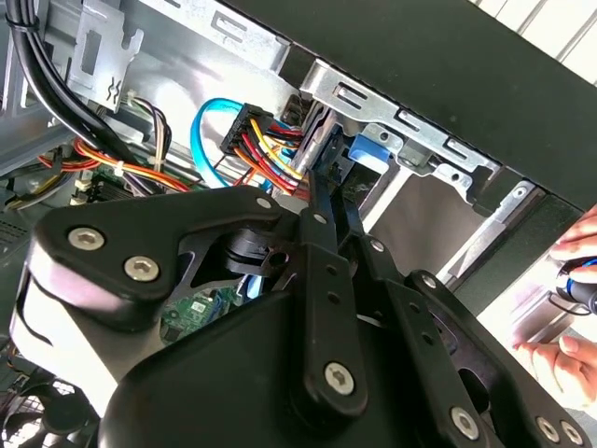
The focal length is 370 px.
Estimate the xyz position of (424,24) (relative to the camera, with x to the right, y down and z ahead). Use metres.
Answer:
(0.040, -0.062, 0.115)

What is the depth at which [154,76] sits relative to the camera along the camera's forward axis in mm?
292

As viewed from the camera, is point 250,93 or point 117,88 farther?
point 250,93

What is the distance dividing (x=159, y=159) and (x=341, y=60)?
0.570 ft

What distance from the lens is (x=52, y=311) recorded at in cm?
6.9

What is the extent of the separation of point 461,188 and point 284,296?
4.21 inches

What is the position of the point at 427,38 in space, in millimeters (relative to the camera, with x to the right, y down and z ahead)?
(41, -58, 116)

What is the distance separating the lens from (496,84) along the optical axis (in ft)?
0.400

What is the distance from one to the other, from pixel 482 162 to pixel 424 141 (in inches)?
0.96

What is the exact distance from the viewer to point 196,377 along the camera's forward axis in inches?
2.36

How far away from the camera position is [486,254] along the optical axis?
157 mm

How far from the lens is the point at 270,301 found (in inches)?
3.29

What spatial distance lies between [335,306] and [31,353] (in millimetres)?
67

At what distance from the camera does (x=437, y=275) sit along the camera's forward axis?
6.65 inches

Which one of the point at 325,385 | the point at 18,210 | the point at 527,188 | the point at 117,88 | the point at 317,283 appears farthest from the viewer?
the point at 18,210

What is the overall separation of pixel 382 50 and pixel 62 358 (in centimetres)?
12.0

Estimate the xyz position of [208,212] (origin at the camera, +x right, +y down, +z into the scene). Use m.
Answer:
(-0.023, -0.002, 0.096)

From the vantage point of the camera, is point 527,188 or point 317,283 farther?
point 527,188

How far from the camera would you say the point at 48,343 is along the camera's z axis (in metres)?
0.074

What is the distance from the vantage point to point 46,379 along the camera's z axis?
1.142 ft

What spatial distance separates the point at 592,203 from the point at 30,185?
0.402 m

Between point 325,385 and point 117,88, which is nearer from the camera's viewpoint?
point 325,385

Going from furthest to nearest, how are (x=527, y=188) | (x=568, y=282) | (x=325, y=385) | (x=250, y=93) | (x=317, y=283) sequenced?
(x=568, y=282)
(x=250, y=93)
(x=527, y=188)
(x=317, y=283)
(x=325, y=385)
